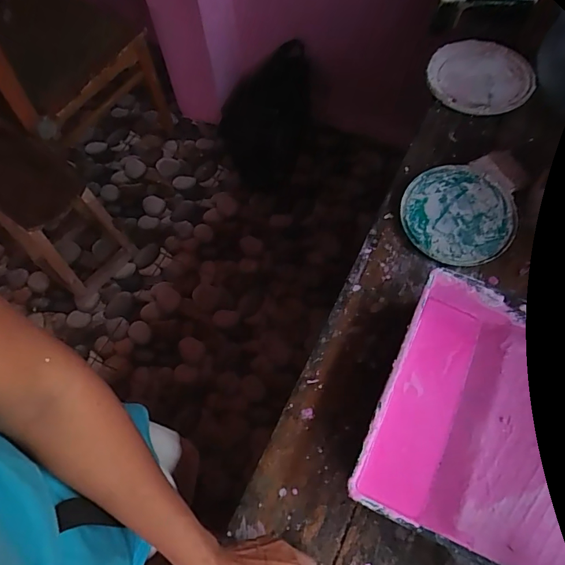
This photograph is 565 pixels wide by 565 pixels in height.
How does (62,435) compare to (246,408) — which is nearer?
(62,435)

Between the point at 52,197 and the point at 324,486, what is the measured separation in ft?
3.256

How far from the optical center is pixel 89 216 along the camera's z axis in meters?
1.469

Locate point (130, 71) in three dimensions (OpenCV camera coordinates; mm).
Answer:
(-544, -752, 1520)

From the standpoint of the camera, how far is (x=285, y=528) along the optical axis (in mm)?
469

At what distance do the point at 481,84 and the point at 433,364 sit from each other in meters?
0.516

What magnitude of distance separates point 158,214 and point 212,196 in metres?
0.212

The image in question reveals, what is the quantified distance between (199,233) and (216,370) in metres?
0.485

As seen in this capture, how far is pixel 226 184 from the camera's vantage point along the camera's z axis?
5.284 feet

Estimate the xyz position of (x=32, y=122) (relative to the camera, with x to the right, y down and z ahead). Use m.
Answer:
(-0.696, -0.444, 1.183)

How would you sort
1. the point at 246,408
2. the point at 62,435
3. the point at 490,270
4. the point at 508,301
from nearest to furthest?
1. the point at 62,435
2. the point at 508,301
3. the point at 490,270
4. the point at 246,408

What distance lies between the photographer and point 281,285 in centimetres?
139.5

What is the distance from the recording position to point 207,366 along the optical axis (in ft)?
4.199

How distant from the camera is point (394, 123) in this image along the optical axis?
1510mm

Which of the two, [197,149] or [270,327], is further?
[197,149]

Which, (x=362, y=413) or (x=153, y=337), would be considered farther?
(x=153, y=337)

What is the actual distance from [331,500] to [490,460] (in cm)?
17.8

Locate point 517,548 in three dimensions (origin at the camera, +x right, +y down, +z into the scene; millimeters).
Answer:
(228, 257, 412)

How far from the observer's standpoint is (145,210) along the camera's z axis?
1.548m

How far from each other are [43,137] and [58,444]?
1.179m

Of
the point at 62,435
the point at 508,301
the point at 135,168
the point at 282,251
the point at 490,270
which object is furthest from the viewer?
the point at 135,168

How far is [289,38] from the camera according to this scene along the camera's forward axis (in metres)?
1.362

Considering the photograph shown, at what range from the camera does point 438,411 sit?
1.640 ft
